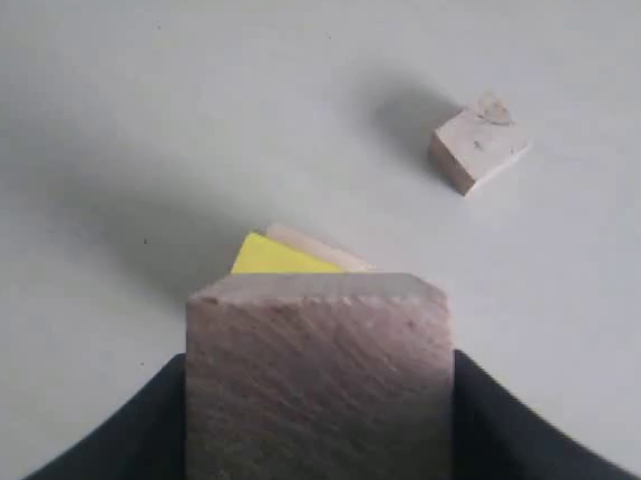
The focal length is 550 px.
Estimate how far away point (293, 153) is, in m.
0.370
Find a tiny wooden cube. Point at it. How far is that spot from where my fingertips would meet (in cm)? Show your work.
Where the fingertips would meet: pixel (318, 395), depth ~ 12.0 cm
Tiny wooden cube: pixel (481, 141), depth ~ 31.7 cm
Forward = object depth - fingertip depth = 31.7 - 12.0 = 19.7 cm
Right of the fingertips ~ 9.6 cm
Down from the fingertips ~ -9.1 cm
Total distance = sqrt(forward**2 + right**2 + down**2) = sqrt(19.7**2 + 9.6**2 + (-9.1)**2) = 23.7 cm
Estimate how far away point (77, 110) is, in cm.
39.4
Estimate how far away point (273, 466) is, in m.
0.075
